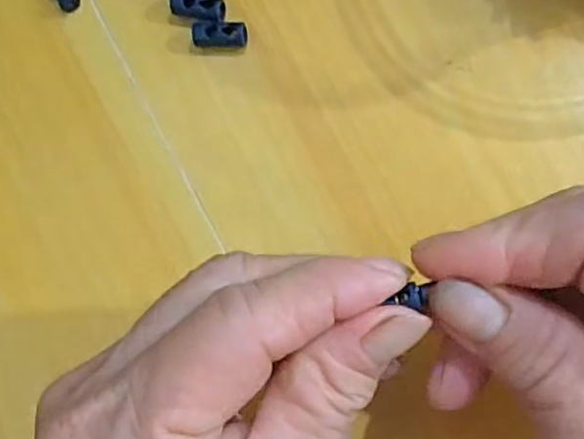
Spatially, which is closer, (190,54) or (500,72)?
(500,72)

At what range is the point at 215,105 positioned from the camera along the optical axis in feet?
0.781

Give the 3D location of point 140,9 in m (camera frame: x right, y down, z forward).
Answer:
(-0.053, -0.074, 0.250)

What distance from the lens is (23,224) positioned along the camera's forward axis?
0.246 m

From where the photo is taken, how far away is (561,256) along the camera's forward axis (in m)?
0.133

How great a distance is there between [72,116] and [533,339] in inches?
7.17

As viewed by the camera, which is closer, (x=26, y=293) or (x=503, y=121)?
(x=503, y=121)

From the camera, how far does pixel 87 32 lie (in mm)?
254

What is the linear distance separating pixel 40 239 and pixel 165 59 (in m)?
0.079

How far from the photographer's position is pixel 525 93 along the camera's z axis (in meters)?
0.218

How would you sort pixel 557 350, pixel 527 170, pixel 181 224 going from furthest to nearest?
pixel 181 224 > pixel 527 170 > pixel 557 350

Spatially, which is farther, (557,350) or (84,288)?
(84,288)

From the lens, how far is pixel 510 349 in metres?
0.143

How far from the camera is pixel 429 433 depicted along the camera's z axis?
0.205m

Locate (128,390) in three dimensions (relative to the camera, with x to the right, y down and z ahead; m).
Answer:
(-0.034, 0.036, 0.134)

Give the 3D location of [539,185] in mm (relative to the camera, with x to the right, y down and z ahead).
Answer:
(84, -11, 211)

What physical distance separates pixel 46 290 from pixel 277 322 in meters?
0.134

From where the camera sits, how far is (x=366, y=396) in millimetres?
151

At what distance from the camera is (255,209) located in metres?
0.229

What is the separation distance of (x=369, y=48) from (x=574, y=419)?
0.148 meters

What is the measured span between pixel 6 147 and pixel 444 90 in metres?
0.159

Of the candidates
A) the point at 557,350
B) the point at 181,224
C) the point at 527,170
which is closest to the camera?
the point at 557,350
